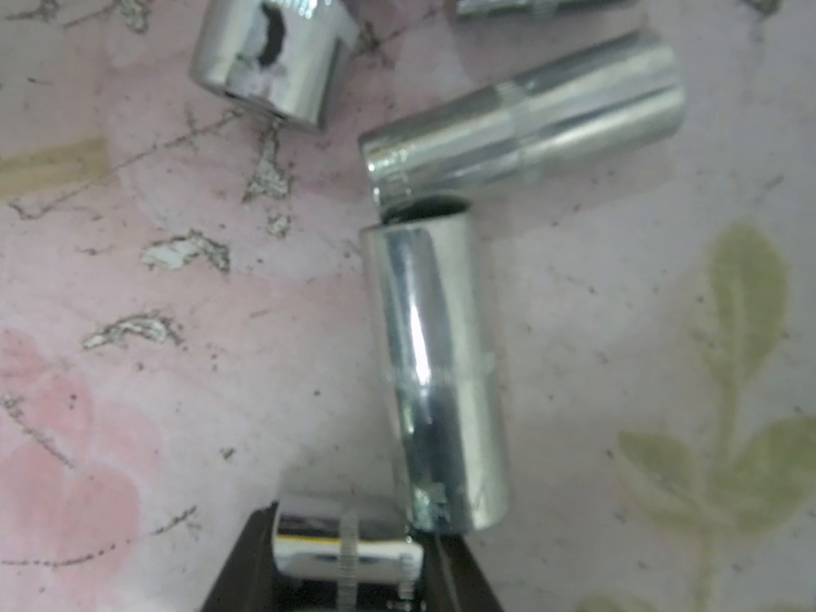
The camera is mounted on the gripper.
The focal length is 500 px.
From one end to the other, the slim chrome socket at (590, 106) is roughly 0.047 metres.
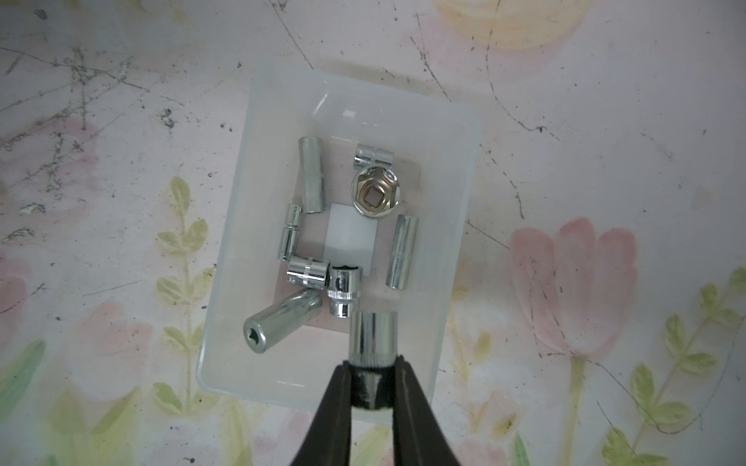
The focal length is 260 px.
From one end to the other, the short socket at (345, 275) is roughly 0.033 metres.
